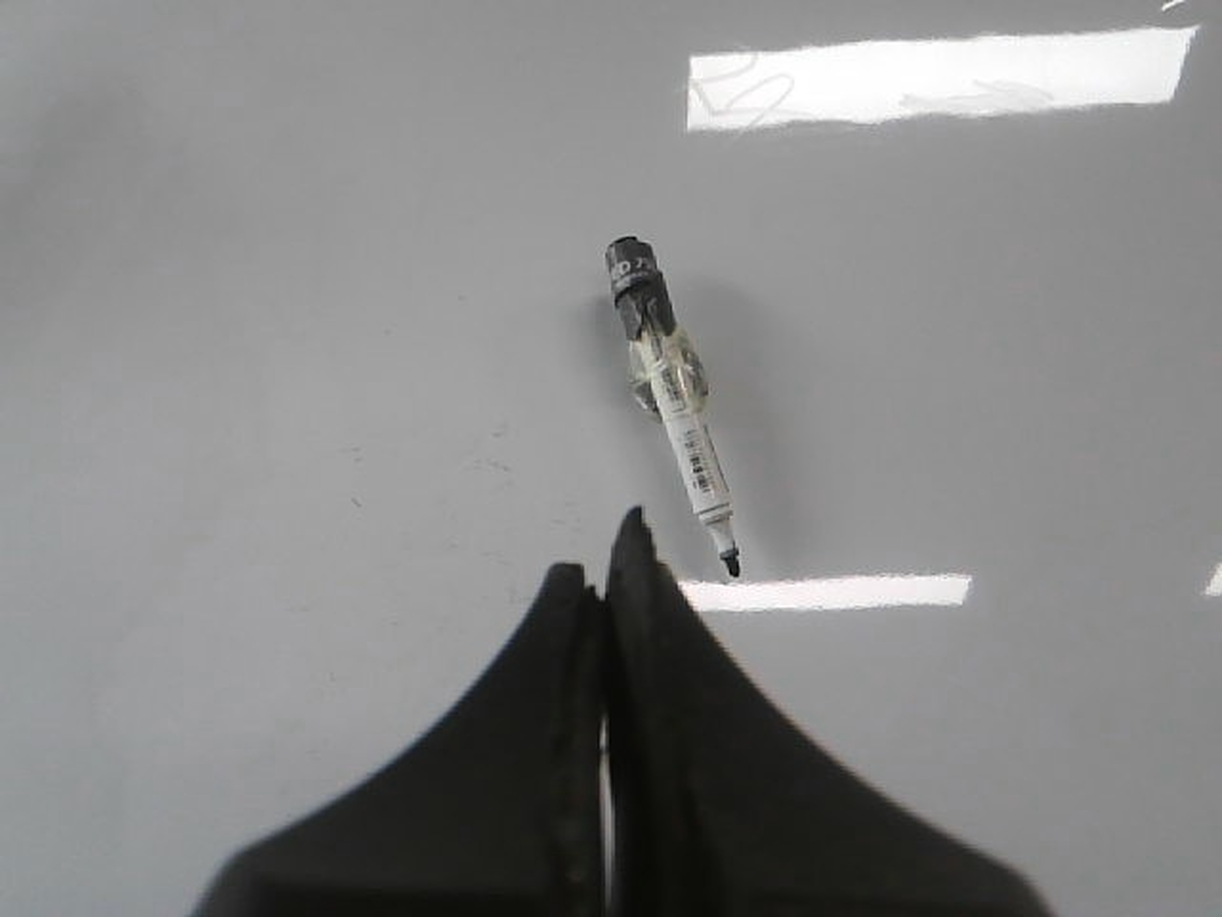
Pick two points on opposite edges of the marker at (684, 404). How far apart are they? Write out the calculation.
Physical size ~ 2.3 cm
Edge pixels: (655, 417), (707, 395)
Size in pixels = sqrt((707 - 655)**2 + (417 - 395)**2) = 56 px
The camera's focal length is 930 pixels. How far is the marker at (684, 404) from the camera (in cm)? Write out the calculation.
Depth = focal length * physical size / size in pixels = 930 * 2.3 / 56 = 38.2 cm
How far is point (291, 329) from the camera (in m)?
0.39
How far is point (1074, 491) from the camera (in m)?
0.37
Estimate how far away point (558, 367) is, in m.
0.39
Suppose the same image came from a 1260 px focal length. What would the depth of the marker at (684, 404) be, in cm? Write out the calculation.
Depth = focal length * physical size / size in pixels = 1260 * 2.3 / 56 = 51.8 cm
